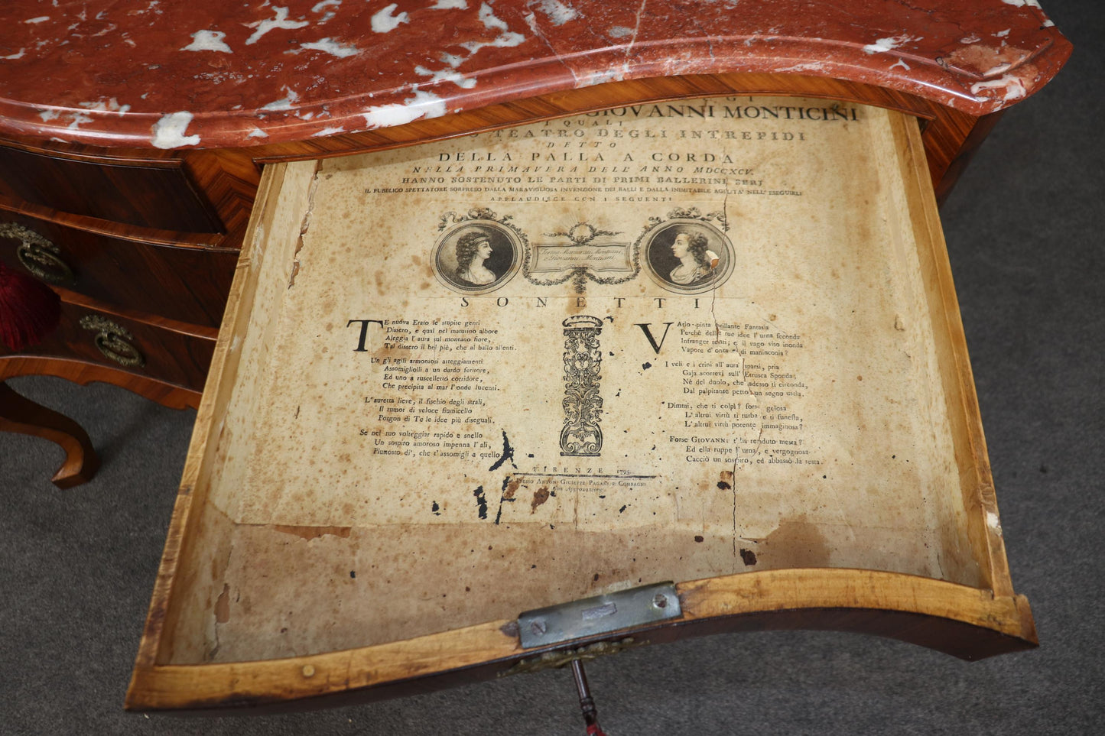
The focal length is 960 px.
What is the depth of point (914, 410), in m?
0.59
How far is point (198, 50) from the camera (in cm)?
66.3
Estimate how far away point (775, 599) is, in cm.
49.2
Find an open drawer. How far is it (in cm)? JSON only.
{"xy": [578, 409], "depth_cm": 59.5}
